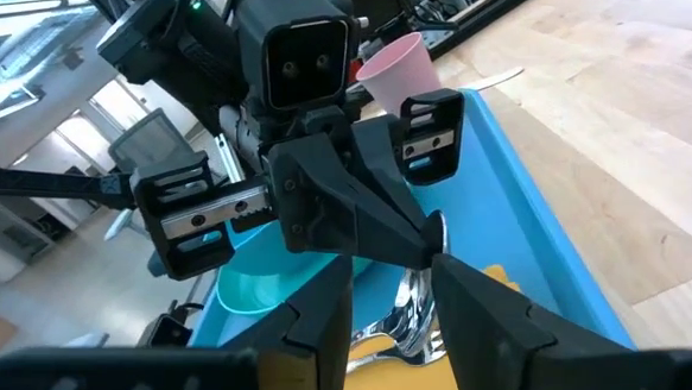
The surface at (418,325) has a depth from the camera of 15 centimeters.
The surface at (677,101) has a depth from the camera of 27 centimeters.
The surface at (424,18) has a depth from the camera of 66 centimeters.
